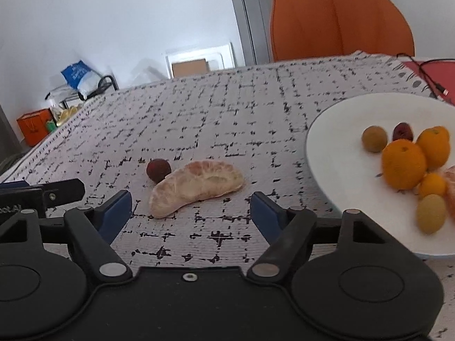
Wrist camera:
**Question:** If the camera pans left, will the white plate located at [344, 170] drift toward the middle of the frame?
**Answer:** No

**Question:** In a top-bottom mirrored copy of this photo, which side shows the white plate located at [344, 170], right or left?
**Answer:** Right

